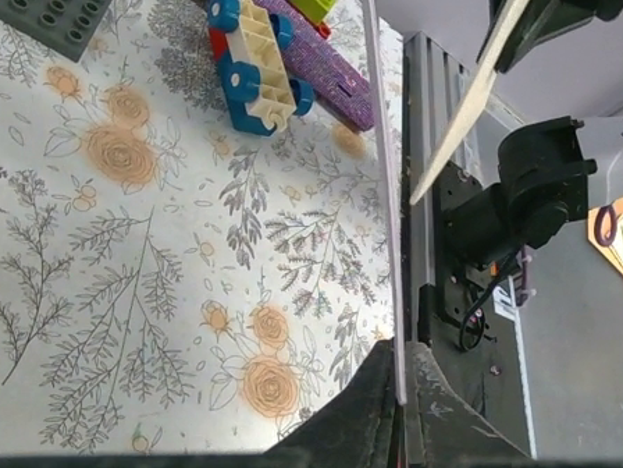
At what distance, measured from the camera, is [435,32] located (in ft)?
2.509

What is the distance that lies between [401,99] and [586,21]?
16.40 inches

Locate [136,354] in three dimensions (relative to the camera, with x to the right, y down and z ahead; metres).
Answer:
(-0.093, 0.066, 0.341)

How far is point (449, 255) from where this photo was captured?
1.804 feet

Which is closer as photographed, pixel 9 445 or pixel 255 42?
pixel 9 445

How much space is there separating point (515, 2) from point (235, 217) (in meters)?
0.268

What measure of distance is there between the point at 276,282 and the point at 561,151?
0.846 ft

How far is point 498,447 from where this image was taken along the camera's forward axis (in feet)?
0.253

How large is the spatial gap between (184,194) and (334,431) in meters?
0.343

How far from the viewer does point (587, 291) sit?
27.85 inches

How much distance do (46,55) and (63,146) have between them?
0.067m

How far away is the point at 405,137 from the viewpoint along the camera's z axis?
63.2 centimetres

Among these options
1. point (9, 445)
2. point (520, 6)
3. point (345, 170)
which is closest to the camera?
point (520, 6)

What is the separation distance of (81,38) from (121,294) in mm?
171

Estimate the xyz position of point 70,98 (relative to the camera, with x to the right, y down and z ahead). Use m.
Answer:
(-0.145, -0.082, 0.401)

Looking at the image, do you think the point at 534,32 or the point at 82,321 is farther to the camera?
the point at 82,321

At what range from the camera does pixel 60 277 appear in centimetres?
33.9

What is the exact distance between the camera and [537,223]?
0.480 m

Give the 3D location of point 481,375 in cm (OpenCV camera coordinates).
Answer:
(14.9, 12.4, 50.2)

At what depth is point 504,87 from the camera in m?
0.813

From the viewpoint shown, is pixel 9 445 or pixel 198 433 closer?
pixel 9 445

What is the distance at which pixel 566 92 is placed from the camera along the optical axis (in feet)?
2.688

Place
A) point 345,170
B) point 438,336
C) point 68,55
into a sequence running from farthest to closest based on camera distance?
point 345,170 → point 438,336 → point 68,55
